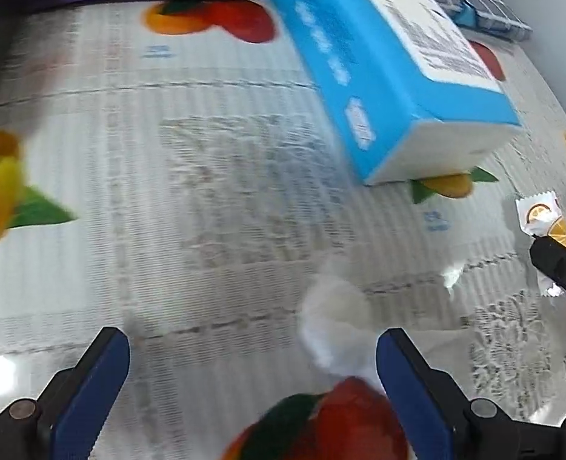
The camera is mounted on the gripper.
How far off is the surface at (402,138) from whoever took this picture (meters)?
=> 0.142
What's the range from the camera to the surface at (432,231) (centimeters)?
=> 18.2
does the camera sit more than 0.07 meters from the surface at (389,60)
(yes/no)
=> yes
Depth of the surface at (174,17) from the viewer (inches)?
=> 7.6
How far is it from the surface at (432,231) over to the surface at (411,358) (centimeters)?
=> 10.4
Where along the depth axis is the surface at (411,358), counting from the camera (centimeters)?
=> 9.4
